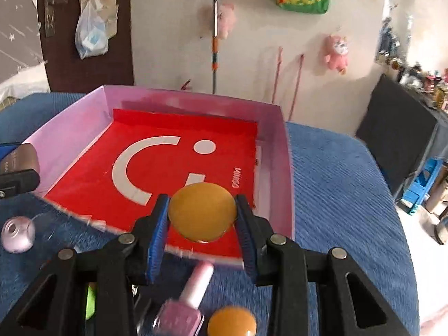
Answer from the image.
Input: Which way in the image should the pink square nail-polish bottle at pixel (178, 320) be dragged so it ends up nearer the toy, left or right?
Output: Right
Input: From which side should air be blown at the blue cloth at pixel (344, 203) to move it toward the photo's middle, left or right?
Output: Right
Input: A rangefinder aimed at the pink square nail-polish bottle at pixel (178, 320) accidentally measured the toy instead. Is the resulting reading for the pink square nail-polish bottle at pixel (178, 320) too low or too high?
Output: Too high
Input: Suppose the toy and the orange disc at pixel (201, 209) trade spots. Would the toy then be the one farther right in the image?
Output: No
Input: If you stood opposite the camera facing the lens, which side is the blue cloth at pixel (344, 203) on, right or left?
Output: Left
